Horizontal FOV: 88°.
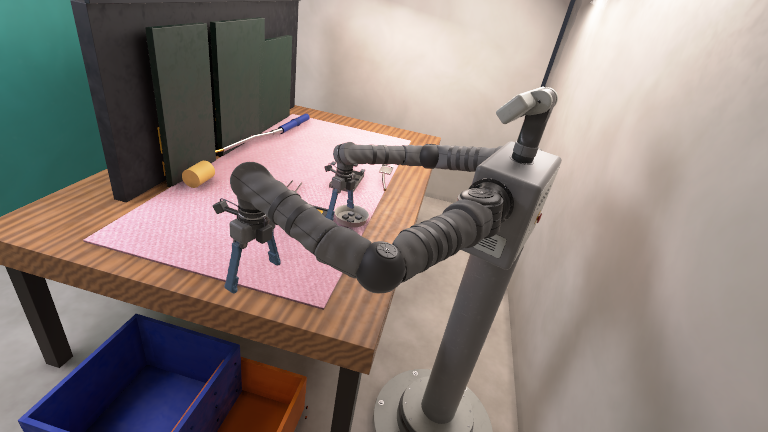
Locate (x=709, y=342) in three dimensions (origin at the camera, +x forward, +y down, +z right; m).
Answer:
(0.838, 0.268, 0.689)

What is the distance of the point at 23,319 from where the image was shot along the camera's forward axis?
76.42 inches

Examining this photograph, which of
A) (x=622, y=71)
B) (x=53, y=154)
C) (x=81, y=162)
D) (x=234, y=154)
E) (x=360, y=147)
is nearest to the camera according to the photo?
(x=360, y=147)

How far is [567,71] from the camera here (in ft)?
8.486

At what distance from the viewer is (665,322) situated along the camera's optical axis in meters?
0.995

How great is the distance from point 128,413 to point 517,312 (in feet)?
6.516

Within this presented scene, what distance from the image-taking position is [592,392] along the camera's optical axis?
1.263 m

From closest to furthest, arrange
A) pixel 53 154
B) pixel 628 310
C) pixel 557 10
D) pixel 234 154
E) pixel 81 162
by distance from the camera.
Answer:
pixel 628 310 → pixel 234 154 → pixel 53 154 → pixel 81 162 → pixel 557 10

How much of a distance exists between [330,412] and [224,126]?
1.524 meters

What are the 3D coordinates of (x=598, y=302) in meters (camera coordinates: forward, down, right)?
(1.373, 0.300, 0.743)

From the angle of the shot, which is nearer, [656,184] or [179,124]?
[656,184]

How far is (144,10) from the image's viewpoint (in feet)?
4.981

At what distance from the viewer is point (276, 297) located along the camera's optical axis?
1334 mm

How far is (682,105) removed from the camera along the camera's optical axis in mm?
1161

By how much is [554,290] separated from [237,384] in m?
1.473

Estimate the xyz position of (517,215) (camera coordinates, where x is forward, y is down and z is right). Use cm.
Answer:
(104.6, -0.1, 35.2)

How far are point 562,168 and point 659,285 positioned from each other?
122.3cm

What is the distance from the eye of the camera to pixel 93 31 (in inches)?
52.64

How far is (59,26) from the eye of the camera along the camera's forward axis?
2.246 meters

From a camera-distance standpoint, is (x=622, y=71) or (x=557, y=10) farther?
(x=557, y=10)

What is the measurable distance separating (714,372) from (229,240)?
1.488 m

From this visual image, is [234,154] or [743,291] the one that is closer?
[743,291]

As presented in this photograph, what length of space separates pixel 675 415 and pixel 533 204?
1.836 feet
